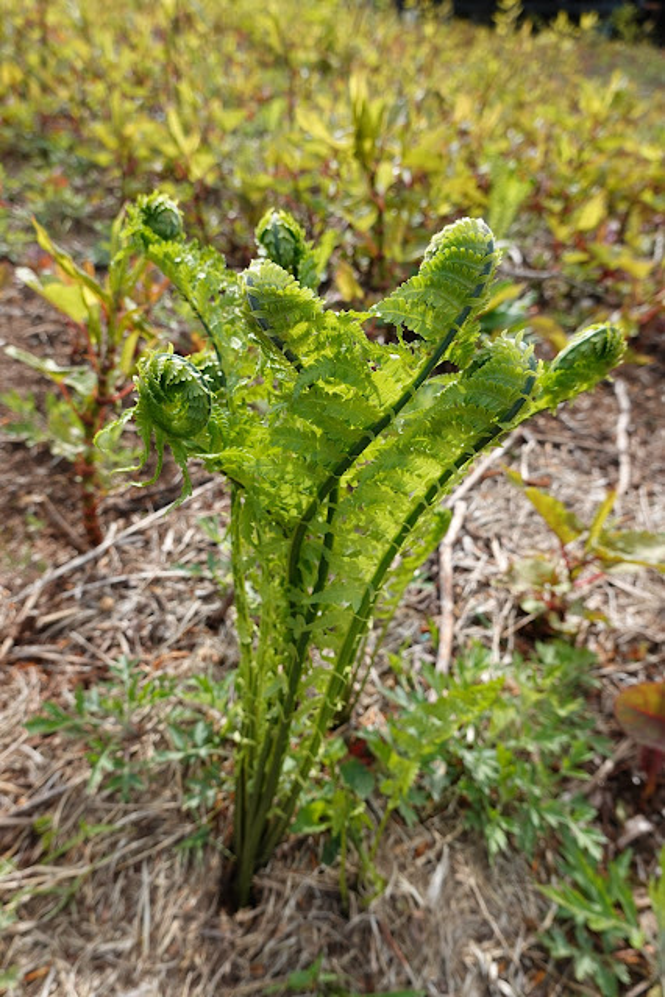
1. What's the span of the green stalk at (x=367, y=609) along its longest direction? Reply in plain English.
The overall length of the green stalk at (x=367, y=609) works out to 12.9 inches.
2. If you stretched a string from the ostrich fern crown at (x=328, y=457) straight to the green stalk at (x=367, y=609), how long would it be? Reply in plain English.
Straight-line distance, the ostrich fern crown at (x=328, y=457) to the green stalk at (x=367, y=609): 4.5 inches.
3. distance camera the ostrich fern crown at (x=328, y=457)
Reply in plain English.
The ostrich fern crown at (x=328, y=457) lies at roughly 14.5 inches from the camera.
